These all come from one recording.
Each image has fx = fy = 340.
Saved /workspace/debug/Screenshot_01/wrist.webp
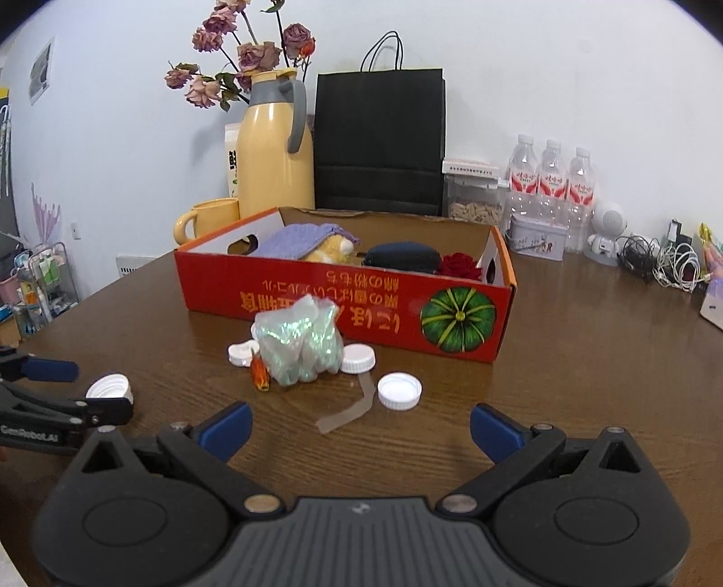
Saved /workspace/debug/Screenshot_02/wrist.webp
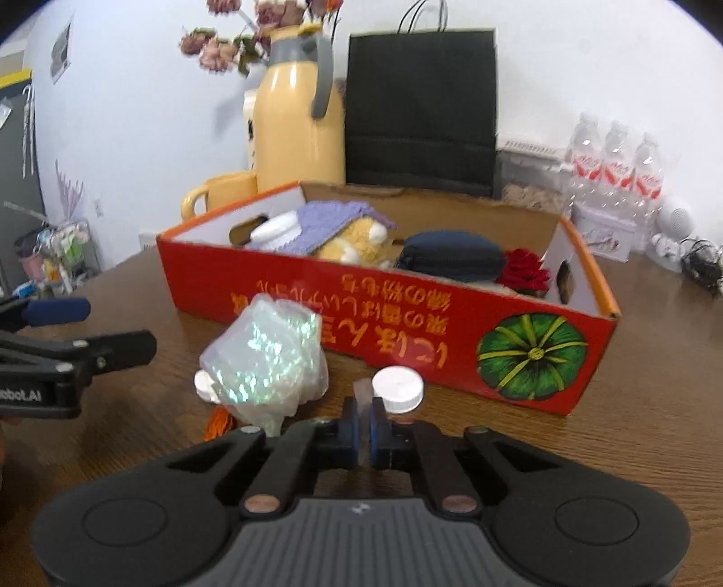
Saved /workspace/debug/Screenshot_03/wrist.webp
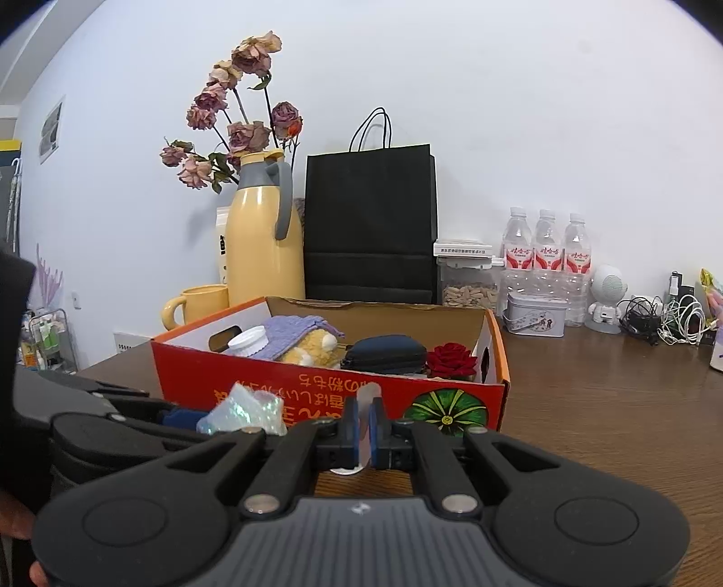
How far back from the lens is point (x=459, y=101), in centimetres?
56.9 cm
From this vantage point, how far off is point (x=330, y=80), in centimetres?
63.0 cm
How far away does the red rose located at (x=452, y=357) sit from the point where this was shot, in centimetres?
35.3 cm
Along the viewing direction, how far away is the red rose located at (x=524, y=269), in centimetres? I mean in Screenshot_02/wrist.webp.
27.1 cm
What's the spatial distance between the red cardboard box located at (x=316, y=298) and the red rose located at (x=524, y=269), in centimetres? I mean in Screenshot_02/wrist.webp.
19.0 cm
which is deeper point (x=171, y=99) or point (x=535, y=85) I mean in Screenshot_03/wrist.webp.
point (x=171, y=99)
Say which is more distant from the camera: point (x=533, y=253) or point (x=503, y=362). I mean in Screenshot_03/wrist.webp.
point (x=533, y=253)
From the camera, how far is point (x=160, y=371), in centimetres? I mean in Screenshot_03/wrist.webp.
29.7 cm
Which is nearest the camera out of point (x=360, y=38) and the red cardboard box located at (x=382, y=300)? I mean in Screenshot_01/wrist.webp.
the red cardboard box located at (x=382, y=300)
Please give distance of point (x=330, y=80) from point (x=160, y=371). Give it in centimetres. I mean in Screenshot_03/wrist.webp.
71.6 cm
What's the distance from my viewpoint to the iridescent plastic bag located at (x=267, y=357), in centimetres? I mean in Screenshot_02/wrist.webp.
14.1 cm
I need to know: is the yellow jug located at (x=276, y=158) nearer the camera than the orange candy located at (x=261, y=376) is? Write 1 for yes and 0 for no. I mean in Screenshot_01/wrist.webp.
0
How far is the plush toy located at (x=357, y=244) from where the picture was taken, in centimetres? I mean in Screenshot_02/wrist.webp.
25.9 cm
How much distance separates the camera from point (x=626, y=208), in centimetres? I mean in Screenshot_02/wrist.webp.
41.1 cm
